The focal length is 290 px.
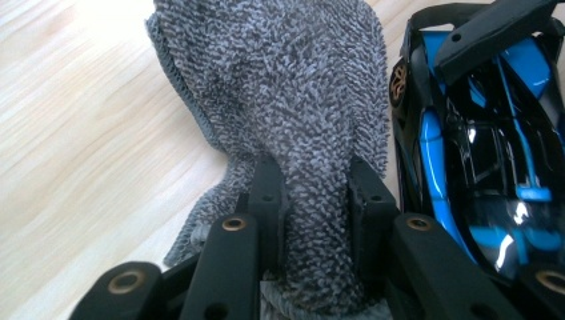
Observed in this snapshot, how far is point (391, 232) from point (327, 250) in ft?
0.056

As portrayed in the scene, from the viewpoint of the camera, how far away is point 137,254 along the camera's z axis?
0.120 m

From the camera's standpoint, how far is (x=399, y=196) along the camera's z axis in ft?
0.436

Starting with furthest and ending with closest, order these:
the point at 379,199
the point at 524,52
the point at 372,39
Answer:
the point at 524,52
the point at 372,39
the point at 379,199

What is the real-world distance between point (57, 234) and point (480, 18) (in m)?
0.187

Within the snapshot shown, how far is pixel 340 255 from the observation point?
0.247 ft

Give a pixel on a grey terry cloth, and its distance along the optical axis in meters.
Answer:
(293, 112), 0.082 meters

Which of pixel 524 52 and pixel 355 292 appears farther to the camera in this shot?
pixel 524 52

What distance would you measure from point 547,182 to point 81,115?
198 mm

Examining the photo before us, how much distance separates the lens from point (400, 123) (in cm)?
13.4

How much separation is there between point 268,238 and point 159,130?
95mm

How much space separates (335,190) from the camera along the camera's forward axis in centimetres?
7.8

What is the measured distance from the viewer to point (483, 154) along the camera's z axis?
108 mm

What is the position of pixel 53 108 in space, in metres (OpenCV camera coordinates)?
(-0.112, -0.025, 0.140)

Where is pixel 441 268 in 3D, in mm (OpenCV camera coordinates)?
(29, 20, 52)

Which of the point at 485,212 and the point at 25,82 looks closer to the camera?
the point at 485,212

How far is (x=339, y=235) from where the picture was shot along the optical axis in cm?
7.6

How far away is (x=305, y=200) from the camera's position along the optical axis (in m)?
0.077
